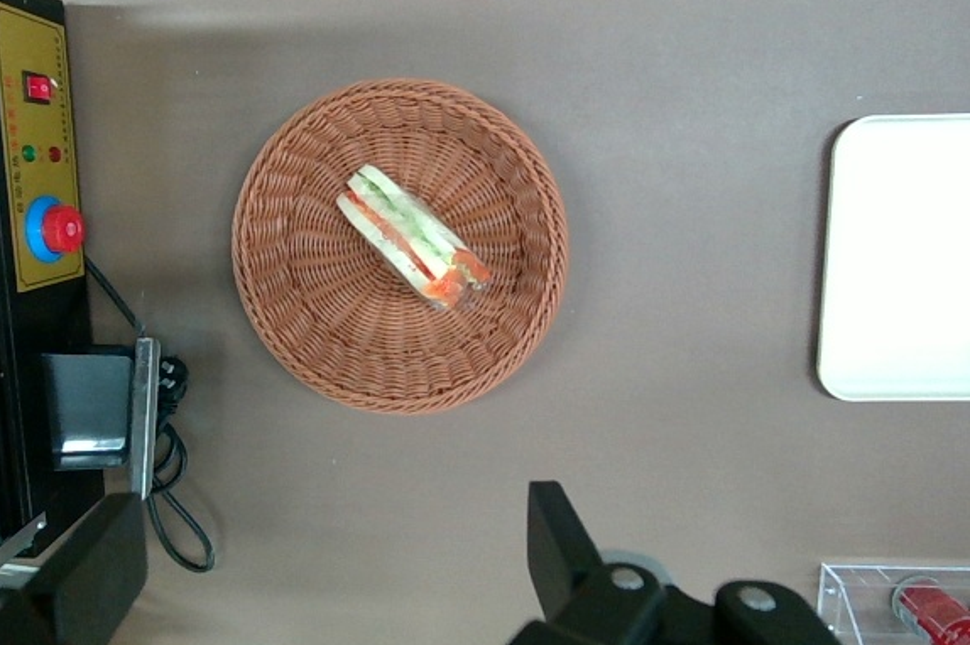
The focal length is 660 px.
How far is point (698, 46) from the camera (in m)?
0.589
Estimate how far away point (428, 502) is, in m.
0.665
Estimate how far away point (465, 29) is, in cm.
59.5
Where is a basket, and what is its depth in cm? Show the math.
Position in the image: (296, 343)
Edge pixels: (232, 245), (568, 245)
Size in pixels = 568 - 232 = 336 px
Actual size: about 29.4 cm
Depth = focal length * actual size / size in pixels = 660 * 29.4 / 336 = 57.8 cm
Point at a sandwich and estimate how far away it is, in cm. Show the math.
Position in the image: (411, 235)
Edge pixels: (388, 260), (434, 215)
Size in pixels = sqrt((434 - 388)^2 + (260 - 215)^2) = 64 px
Actual size: about 5.1 cm
Depth = focal length * actual size / size in pixels = 660 * 5.1 / 64 = 52.6 cm
